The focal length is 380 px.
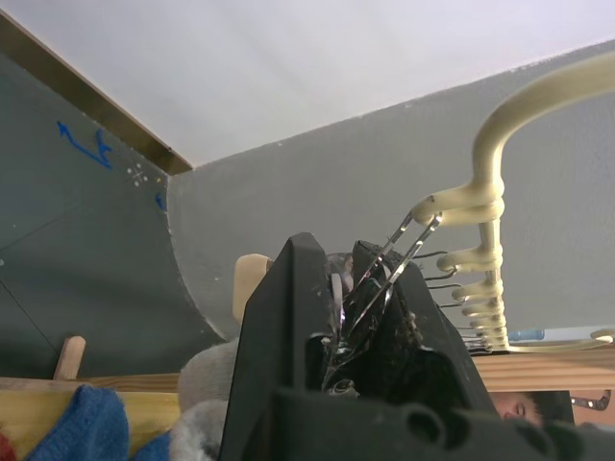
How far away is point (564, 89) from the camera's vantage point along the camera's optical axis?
70 millimetres

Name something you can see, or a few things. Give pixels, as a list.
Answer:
- metal clip (404, 246)

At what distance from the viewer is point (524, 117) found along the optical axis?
0.247ft

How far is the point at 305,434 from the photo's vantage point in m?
0.047

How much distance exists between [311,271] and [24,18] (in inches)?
37.21

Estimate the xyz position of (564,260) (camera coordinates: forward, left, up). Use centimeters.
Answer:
(68.7, -47.6, -5.2)

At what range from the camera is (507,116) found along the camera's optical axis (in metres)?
0.076

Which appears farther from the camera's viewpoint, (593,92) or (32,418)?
(32,418)

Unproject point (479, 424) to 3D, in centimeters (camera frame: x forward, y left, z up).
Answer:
(4.9, -2.3, -2.5)

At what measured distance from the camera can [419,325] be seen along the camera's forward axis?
0.215 ft

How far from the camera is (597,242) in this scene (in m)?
0.662

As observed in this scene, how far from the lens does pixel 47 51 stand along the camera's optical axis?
2.607 ft

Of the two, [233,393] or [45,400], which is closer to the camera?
[233,393]

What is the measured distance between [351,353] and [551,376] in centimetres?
48.1

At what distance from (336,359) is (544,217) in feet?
2.538

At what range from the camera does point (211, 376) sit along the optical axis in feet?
0.305

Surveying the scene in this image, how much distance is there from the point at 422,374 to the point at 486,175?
45 mm

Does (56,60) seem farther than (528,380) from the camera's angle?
Yes
